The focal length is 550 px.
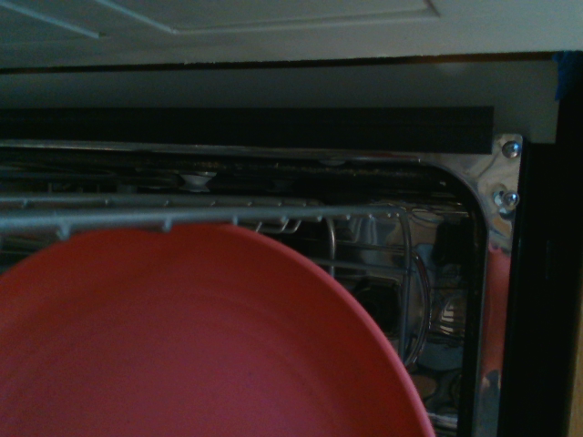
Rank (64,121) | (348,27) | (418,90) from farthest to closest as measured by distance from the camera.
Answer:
(64,121) → (418,90) → (348,27)

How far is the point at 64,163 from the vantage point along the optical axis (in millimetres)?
446

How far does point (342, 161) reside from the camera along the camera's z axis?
34.7 cm

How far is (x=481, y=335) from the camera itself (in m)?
0.317

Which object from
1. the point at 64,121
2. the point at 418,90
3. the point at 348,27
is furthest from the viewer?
the point at 64,121

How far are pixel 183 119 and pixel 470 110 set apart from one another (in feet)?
0.614

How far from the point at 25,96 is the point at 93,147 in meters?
0.071

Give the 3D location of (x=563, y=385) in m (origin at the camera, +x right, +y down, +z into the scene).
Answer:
(0.140, 0.089, 0.289)

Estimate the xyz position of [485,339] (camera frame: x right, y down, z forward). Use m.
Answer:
(0.109, 0.072, 0.317)

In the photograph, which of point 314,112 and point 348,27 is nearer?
point 348,27

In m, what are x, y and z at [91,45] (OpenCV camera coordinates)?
(-0.112, -0.094, 0.312)

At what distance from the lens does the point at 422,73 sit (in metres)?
0.308

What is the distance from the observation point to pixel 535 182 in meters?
0.298

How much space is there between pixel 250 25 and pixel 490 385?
0.236m

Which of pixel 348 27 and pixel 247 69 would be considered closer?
pixel 348 27

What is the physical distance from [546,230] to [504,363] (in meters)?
0.079

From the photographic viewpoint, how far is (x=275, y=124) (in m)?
0.344

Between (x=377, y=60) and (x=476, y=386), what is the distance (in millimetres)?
196

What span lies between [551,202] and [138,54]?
9.63 inches

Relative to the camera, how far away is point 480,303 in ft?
1.038

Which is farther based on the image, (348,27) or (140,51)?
(140,51)

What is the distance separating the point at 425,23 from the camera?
0.232 meters

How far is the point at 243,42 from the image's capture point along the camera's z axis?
0.281 m
